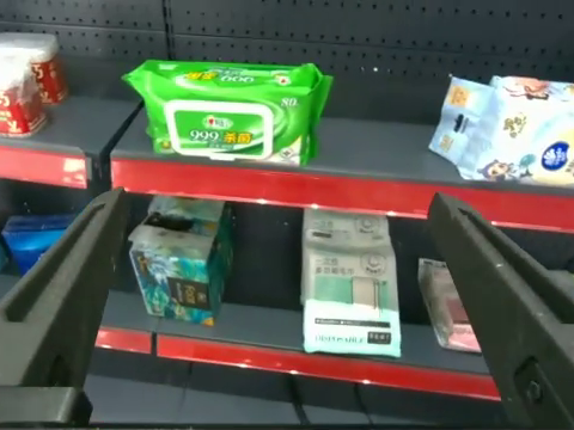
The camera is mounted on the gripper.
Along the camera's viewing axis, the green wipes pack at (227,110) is 0.40 meters out.
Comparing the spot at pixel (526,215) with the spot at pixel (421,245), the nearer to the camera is the spot at pixel (526,215).
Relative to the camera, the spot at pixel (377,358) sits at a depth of 0.71 meters.
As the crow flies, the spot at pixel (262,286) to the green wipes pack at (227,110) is 0.48 meters.
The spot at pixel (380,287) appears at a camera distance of 0.74 meters.
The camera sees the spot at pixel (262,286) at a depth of 0.81 meters.
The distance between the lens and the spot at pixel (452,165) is 0.50 meters.
